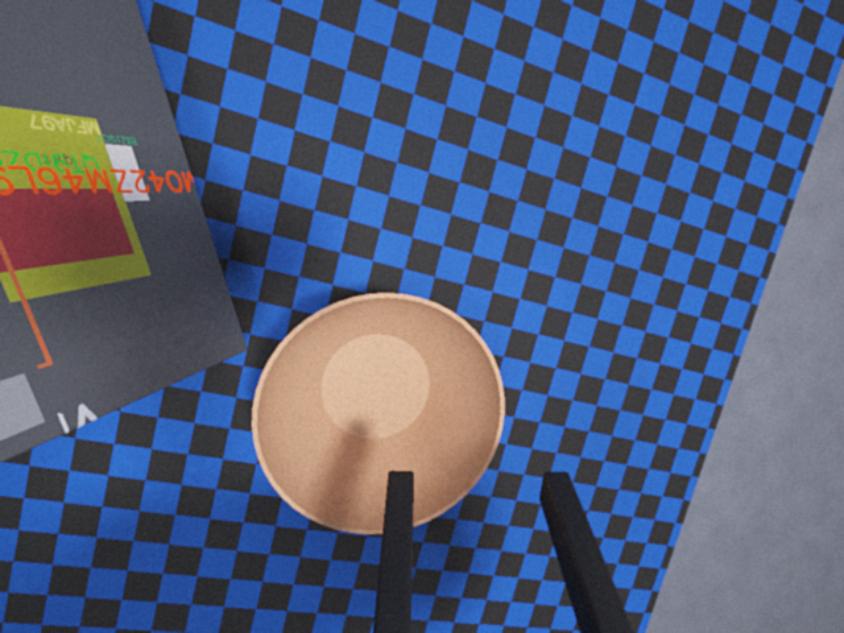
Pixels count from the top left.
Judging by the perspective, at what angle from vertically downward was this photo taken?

14 deg

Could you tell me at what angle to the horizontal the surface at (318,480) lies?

62 deg

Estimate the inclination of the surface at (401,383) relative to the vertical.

90 deg

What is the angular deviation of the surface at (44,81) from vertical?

34 deg

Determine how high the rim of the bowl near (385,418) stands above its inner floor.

3.4 cm

